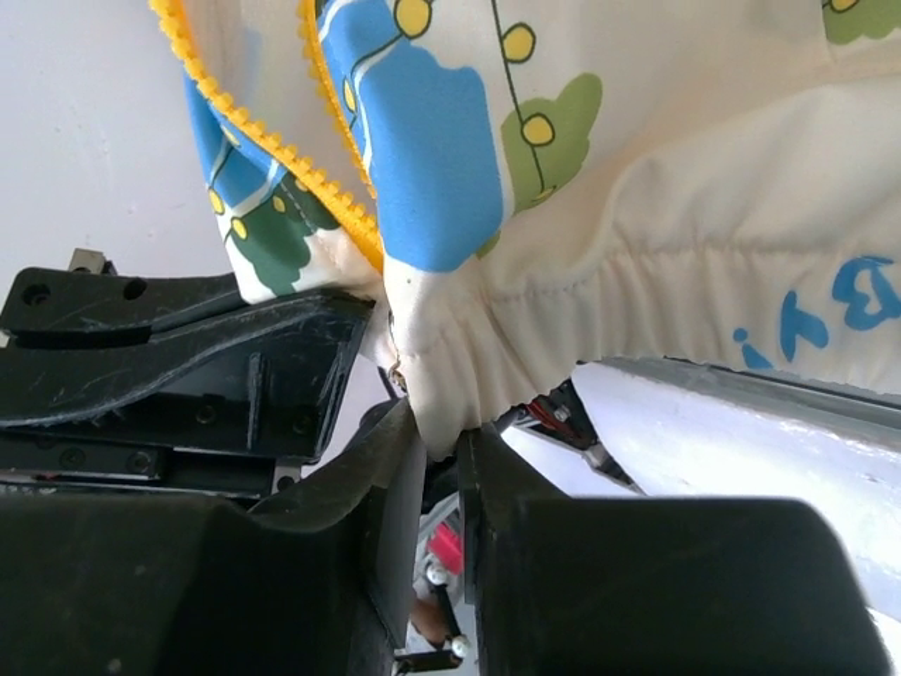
Does the yellow zip teeth at pixel x=358, y=224 lie closer than 10 centimeters to the tips of the claw?
Answer: yes
